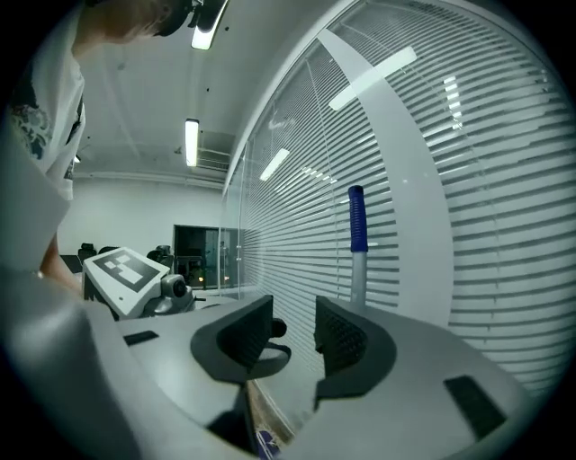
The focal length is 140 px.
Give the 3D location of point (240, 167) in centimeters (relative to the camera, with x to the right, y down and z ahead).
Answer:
(-65.3, -81.7, 163.4)

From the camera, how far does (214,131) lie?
8.100 feet

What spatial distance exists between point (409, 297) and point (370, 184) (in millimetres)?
225

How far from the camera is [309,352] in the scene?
348mm

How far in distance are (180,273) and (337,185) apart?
4.510 m

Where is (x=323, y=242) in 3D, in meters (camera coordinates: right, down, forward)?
(0.089, 0.034, 0.357)

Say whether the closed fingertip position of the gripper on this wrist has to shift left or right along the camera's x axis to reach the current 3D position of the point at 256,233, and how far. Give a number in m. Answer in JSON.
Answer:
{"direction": "left", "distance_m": 0.214}

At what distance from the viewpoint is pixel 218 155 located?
2961 mm

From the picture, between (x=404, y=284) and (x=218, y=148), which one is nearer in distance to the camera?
(x=404, y=284)

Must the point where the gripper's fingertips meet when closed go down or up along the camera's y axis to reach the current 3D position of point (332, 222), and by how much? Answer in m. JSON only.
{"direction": "up", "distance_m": 0.071}

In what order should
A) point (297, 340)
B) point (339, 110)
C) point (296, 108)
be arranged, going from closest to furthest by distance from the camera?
point (339, 110) → point (297, 340) → point (296, 108)

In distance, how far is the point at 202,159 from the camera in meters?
2.816

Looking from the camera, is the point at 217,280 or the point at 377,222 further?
the point at 217,280

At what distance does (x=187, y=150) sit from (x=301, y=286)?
9.548 ft

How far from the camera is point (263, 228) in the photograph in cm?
75.0

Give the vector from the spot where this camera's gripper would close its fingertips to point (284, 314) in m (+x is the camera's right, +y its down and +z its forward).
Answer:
(-0.016, 0.289, 0.389)

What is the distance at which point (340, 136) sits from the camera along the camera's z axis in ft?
1.024

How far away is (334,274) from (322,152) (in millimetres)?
350

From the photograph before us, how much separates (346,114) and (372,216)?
296 millimetres

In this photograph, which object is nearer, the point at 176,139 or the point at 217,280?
the point at 176,139

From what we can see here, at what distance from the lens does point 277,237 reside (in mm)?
591

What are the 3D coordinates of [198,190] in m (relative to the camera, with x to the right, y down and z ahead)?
(-2.627, -1.107, 3.369)

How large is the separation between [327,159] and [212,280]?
448.7 cm

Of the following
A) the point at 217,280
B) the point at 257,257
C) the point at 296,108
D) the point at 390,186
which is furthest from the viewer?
the point at 217,280

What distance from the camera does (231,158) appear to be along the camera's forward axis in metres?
2.717

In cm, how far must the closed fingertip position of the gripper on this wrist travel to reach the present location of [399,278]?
21.4

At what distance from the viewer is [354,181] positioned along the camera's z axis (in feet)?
0.929
